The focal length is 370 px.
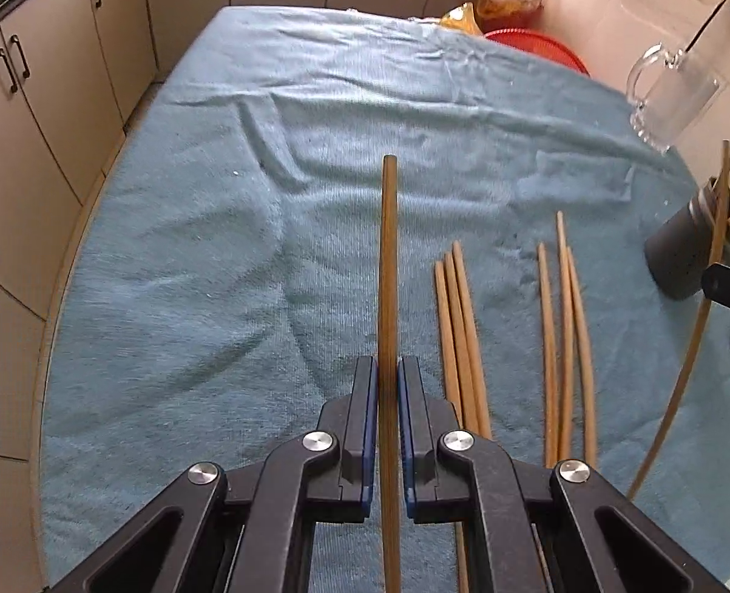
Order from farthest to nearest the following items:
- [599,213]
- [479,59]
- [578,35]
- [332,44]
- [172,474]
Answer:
[578,35] > [479,59] > [332,44] > [599,213] > [172,474]

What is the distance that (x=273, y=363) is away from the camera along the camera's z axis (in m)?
0.192

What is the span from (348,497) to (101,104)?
1362 millimetres

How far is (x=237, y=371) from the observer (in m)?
0.186

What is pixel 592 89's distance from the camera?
41.4 centimetres

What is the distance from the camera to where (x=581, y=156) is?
12.69 inches

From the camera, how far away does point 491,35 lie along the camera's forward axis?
2.347 ft

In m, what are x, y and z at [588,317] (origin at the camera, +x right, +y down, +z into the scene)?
(0.163, 0.017, 0.238)

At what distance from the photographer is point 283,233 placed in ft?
0.738

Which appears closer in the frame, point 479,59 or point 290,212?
point 290,212

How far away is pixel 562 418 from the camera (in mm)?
199

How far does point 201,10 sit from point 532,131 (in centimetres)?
137.2

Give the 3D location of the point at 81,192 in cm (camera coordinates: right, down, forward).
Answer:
(-89.8, -30.5, 88.8)

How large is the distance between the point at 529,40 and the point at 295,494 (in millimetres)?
1018

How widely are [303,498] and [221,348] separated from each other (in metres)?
0.140

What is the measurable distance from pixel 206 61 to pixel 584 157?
0.401 meters

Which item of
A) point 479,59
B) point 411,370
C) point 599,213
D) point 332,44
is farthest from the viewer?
point 479,59

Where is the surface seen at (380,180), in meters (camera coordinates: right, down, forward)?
(0.011, -0.082, 0.256)

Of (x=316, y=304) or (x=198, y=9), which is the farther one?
(x=198, y=9)

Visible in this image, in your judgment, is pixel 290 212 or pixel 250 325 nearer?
pixel 250 325

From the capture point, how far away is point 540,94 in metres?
0.364

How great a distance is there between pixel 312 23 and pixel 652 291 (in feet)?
1.511

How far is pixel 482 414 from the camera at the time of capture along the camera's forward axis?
0.193 metres
